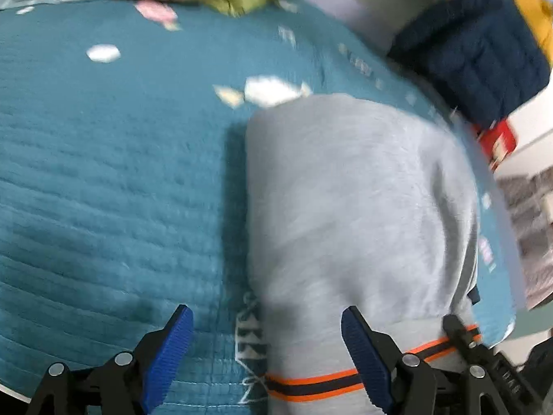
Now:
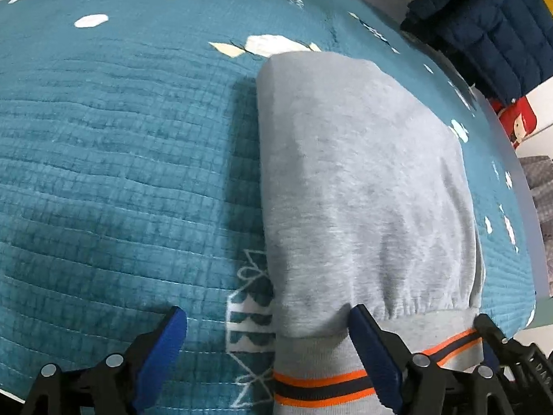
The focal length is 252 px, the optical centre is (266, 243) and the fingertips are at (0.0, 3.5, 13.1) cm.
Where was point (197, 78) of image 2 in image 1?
[199, 122]
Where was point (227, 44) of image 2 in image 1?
[228, 87]
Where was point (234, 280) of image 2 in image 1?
[237, 302]
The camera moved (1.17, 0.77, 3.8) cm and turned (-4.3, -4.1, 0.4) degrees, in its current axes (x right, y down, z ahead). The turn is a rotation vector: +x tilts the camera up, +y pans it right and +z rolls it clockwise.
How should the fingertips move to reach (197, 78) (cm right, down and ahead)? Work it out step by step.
In image 1: (199, 122)
Lens distortion: too large to triangulate
Depth by eye: about 16.5 cm
Right of the camera: about -5.6 cm
Down from the camera: about -13.3 cm
Offset = (right, down, depth) - fingertips = (-5.6, -13.3, 16.5) - (0.0, 3.5, 13.1) = (-5.6, -16.8, 3.4) cm
Between the fingers? no
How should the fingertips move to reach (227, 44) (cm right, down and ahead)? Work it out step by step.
In image 1: (228, 87)
Lens distortion: too large to triangulate
Depth by eye: about 19.2 cm
Right of the camera: about -3.9 cm
Down from the camera: about -20.0 cm
Offset = (right, down, depth) - fingertips = (-3.9, -20.0, 19.2) - (0.0, 3.5, 13.1) = (-3.9, -23.5, 6.1) cm
Between the fingers? no
